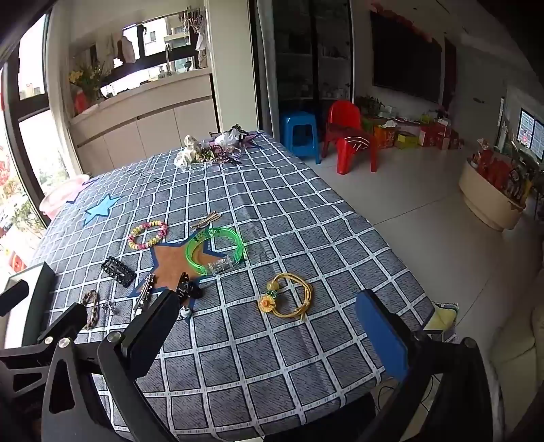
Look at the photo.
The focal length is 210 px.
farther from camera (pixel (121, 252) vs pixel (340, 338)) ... Pixel (121, 252)
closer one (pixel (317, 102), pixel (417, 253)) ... Pixel (417, 253)
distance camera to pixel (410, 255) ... 36.7 inches
